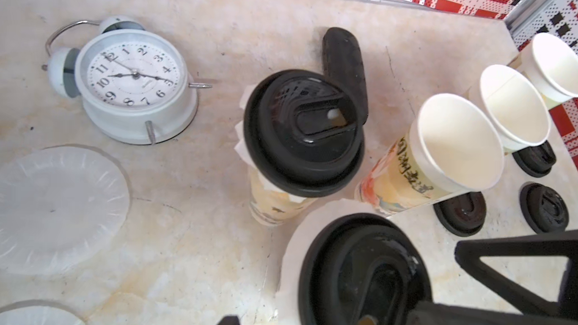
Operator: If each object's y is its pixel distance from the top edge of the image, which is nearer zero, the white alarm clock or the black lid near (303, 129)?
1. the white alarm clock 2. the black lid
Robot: 1
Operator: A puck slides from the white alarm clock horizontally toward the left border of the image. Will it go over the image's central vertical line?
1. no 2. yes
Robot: 1
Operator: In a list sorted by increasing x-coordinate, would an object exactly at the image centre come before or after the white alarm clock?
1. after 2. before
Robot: 1
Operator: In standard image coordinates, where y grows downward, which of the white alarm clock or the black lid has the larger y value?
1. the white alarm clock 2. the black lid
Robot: 2
